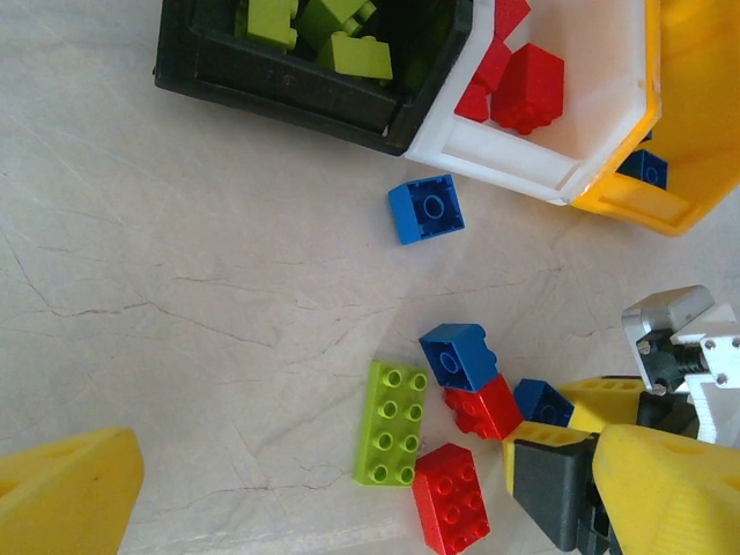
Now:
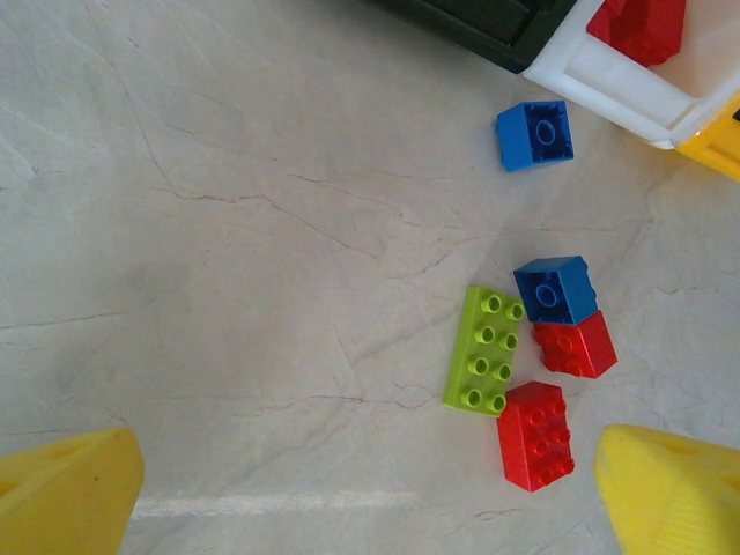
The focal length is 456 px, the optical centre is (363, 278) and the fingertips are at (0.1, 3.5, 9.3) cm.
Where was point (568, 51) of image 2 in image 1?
[441, 133]
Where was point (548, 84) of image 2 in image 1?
[430, 163]
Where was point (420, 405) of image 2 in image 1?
[329, 484]
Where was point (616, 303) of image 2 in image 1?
[530, 354]
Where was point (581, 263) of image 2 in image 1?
[478, 329]
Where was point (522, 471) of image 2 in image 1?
[437, 538]
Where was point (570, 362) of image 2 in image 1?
[477, 425]
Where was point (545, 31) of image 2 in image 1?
[414, 120]
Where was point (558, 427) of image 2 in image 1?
[469, 492]
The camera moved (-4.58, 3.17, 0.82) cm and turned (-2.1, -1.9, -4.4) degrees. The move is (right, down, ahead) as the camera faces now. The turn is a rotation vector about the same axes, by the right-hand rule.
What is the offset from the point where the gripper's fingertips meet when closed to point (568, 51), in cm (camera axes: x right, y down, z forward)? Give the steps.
Same point in image 1: (441, 133)
Lens distortion: small
Corrected for the turn = (441, 133) rotated by (2.1, 1.9, 4.4) degrees = (469, 121)
Disparity in x = 469 - 568 = -99 px
Pixels from centre = 469 - 363 = 106 px
Depth = (focal length * move right - pixels from centre * move ahead) / disparity = (456 * (-4.58) - 106 * 0.82) / (-99) = (-2088.48 - 86.92) / (-99) = -2175.4 / (-99) = 22.0 cm
Right of the camera ~ 10.0 cm
Down from the camera ~ -11.1 cm
From the fingertips = (right, down, depth) - fingertips = (10.0, -11.1, 22.0) - (0.1, 3.5, 9.3) = (9.9, -14.6, 12.7) cm
If I closed now, would that point be between the fingertips? no
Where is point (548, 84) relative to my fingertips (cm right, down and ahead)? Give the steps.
Same point in image 1: (430, 163)
Lens distortion: small
Corrected for the turn = (430, 163) rotated by (2.1, 1.9, 4.4) degrees = (456, 151)
Disparity in x = 456 - 548 = -92 px
Pixels from centre = 456 - 363 = 93 px
Depth = (focal length * move right - pixels from centre * move ahead) / disparity = (456 * (-4.58) - 93 * 0.82) / (-92) = (-2088.48 - 76.26) / (-92) = -2164.74 / (-92) = 23.5 cm
Right of the camera ~ 9.7 cm
Down from the camera ~ -10.2 cm
From the fingertips = (right, down, depth) - fingertips = (9.7, -10.2, 23.5) - (0.1, 3.5, 9.3) = (9.6, -13.7, 14.2) cm
If I closed now, would that point be between the fingertips? no
